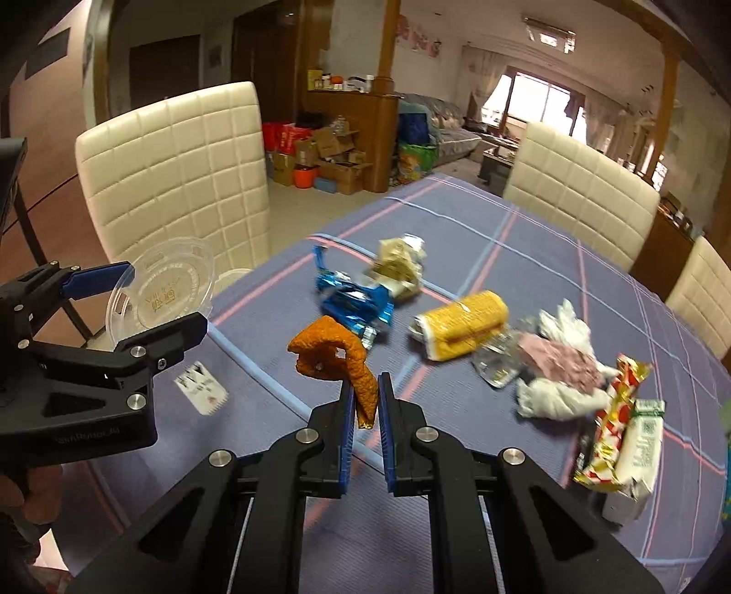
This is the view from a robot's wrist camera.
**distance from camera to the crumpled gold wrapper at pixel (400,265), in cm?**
Close to 24.4 cm.

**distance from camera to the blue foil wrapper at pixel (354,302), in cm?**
Close to 21.7 cm.

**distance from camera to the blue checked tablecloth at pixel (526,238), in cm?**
Close to 38.8 cm.

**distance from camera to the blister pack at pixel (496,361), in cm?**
Close to 20.6 cm.

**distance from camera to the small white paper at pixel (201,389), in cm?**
Close to 17.4 cm.

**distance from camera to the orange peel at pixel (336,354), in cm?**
Close to 11.5 cm.

